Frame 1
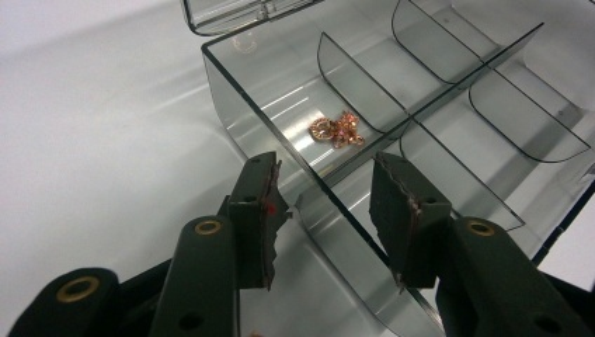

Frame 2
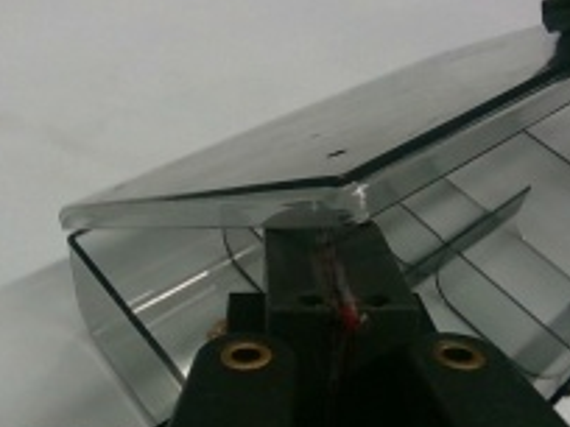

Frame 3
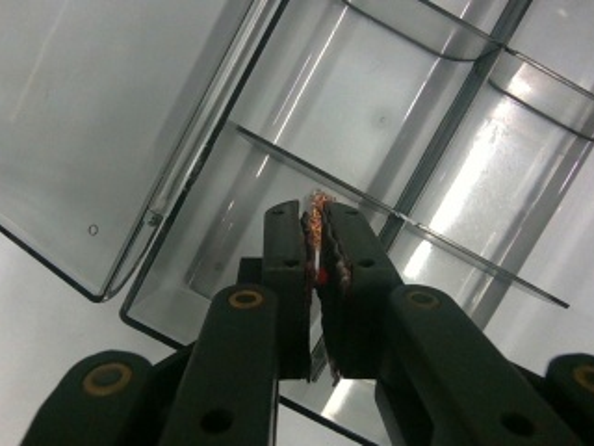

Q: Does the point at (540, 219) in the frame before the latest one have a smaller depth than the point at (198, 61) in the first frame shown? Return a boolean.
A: False
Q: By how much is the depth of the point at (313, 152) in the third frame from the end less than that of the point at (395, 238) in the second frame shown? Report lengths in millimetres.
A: 102mm.
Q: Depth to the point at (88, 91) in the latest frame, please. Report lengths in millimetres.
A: 144mm.
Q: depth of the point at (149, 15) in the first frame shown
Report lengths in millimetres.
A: 174mm.
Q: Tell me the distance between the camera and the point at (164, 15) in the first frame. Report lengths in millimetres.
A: 175mm.
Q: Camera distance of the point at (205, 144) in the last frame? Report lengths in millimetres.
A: 102mm.
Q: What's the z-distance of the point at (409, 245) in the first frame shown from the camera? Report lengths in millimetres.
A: 67mm.
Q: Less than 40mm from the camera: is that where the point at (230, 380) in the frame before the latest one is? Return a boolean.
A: False
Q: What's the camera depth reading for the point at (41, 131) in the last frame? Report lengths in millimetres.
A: 144mm.
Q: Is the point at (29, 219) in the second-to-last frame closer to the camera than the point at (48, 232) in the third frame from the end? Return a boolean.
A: False
